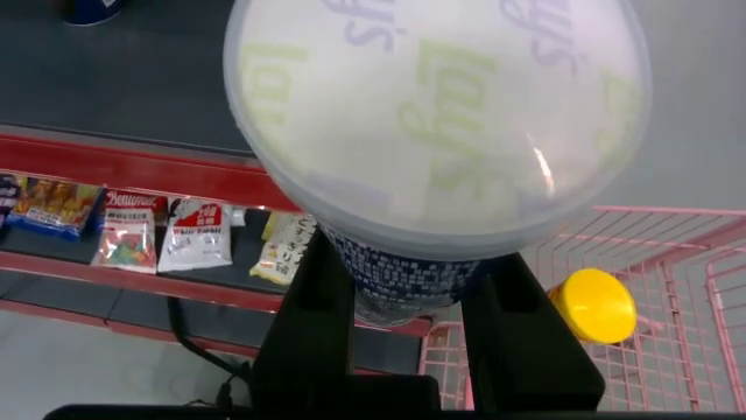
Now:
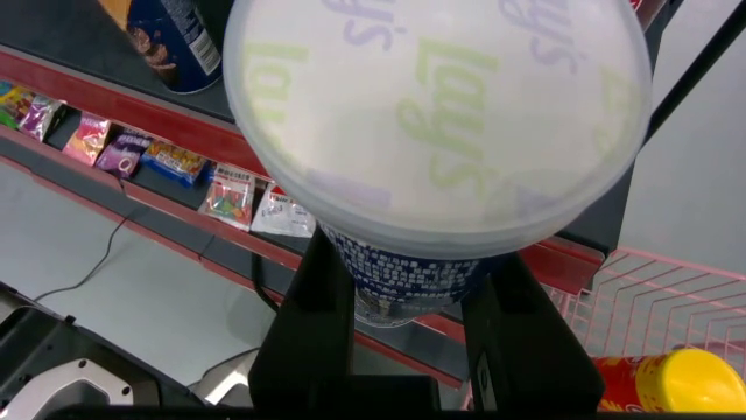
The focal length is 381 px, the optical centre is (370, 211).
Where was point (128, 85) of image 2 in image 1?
out of view
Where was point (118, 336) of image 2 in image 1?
out of view
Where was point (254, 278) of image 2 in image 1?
[175, 329]
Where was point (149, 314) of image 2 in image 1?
[49, 403]
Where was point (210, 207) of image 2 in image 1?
[105, 257]
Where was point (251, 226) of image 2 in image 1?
[157, 268]
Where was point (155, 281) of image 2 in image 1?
[52, 362]
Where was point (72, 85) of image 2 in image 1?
out of view
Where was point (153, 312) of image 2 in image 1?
[54, 399]
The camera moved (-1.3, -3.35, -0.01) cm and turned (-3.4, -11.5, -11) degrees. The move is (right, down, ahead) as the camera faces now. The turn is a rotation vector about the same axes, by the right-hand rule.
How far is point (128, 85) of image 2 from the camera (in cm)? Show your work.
In image 1: out of view, so can't triangulate
Estimated depth ≈ 38.5 cm
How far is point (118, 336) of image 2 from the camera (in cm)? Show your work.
In image 1: out of view, so can't triangulate
Estimated depth ≈ 124.3 cm
